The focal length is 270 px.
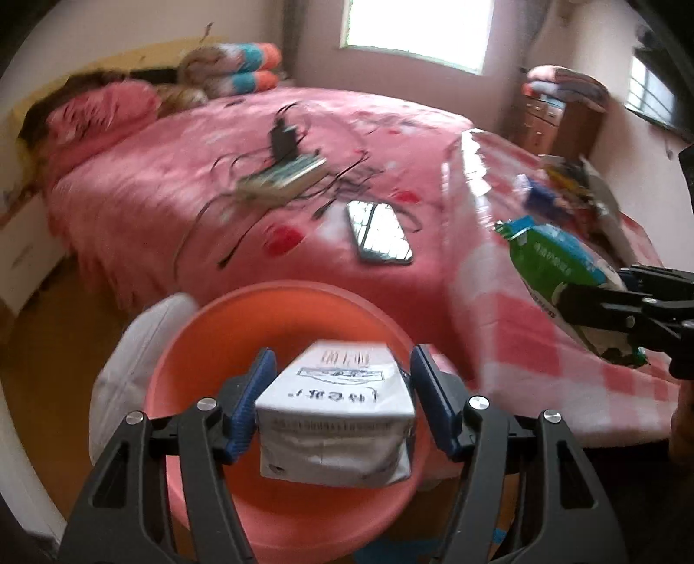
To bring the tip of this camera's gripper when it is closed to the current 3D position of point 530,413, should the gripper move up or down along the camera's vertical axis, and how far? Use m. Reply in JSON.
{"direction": "down", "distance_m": 0.034}

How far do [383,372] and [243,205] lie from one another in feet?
1.101

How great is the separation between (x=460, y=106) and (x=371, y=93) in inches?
35.42

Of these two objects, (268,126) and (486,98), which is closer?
(268,126)

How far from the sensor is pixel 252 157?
52.2cm

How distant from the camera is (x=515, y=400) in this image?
0.109 metres

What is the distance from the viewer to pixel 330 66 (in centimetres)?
207.0

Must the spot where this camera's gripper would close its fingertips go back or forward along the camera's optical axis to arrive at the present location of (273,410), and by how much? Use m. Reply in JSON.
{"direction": "back", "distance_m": 0.053}

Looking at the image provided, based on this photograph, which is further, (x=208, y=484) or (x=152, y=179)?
(x=152, y=179)

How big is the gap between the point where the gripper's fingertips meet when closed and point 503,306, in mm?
109

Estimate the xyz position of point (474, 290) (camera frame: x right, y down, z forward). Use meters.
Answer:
(0.098, 0.005, 0.182)

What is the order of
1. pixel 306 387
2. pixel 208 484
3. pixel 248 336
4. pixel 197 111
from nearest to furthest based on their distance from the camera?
pixel 208 484, pixel 306 387, pixel 248 336, pixel 197 111

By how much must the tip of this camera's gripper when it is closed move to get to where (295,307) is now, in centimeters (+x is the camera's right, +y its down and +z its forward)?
(-4.4, -1.3, 10.9)

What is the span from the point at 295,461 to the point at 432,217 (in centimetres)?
39.1

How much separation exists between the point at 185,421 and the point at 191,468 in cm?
1.9

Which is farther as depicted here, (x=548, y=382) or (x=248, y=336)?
(x=248, y=336)

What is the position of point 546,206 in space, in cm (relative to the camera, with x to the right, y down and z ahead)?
(24.1, -9.2, 23.8)

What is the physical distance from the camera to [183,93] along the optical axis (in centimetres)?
101.6

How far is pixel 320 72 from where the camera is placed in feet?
7.027

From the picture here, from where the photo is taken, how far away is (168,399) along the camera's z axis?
0.153m

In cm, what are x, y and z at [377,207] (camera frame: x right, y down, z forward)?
(5.0, -11.4, 38.3)

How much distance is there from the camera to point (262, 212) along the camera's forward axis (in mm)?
352

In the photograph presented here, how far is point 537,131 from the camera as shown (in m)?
1.277

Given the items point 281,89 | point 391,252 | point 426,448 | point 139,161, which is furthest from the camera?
point 281,89

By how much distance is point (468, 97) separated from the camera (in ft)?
6.114

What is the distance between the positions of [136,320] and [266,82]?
1.954 m

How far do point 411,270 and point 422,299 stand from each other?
0.130 ft
